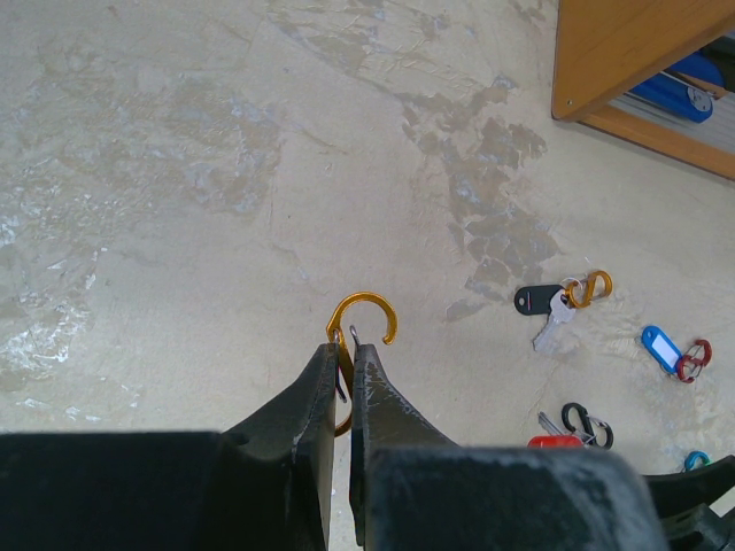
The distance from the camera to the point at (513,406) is 32.8 centimeters.
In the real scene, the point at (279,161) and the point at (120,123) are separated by 9.5 centimeters, point to point.
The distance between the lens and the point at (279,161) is 29.2 centimeters.
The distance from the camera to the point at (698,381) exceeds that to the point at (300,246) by 10.1 centimeters.
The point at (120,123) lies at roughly 26.4 centimeters from the camera.
